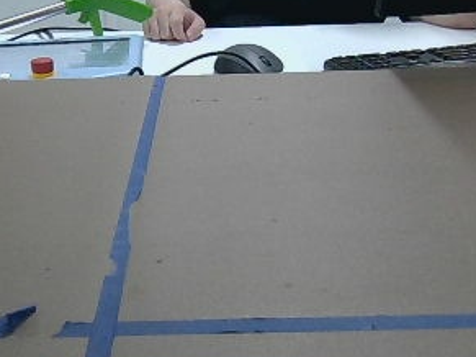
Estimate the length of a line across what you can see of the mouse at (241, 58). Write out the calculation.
True size ~ 8.7 cm
Endpoints: (216, 58), (278, 58)
Size in the image = 278 - 216 = 62 px
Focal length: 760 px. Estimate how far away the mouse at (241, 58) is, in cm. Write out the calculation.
Distance from the camera = focal length * true size / size in the image = 760 * 8.7 / 62 = 106.6 cm
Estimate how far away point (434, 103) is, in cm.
59.3
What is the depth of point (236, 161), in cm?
49.5
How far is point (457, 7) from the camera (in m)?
0.745
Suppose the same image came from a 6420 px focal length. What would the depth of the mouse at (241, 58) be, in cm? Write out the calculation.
Distance from the camera = focal length * true size / size in the image = 6420 * 8.7 / 62 = 900.9 cm
